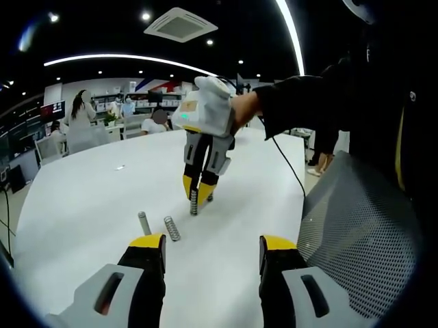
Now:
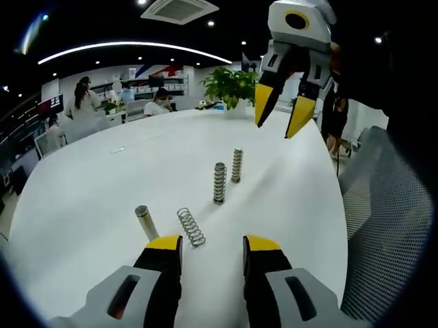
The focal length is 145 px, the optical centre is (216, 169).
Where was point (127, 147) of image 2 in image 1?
[127, 165]
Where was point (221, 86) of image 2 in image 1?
hidden
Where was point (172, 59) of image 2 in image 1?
[171, 75]
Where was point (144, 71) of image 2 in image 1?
[144, 85]
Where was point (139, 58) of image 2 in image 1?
[140, 72]
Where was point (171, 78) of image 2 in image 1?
[169, 94]
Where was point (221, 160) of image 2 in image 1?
hidden
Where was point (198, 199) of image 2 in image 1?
[180, 211]
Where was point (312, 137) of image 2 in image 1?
[293, 159]
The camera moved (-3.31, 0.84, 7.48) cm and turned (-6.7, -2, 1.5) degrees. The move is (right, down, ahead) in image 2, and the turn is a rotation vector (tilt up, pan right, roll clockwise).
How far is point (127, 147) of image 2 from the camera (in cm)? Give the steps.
In image 1: (127, 165)
Lens distortion: too large to triangulate
Depth ≈ 40.2 cm
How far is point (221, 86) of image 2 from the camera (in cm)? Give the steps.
In image 1: hidden, so can't triangulate
Depth ≈ 71.2 cm
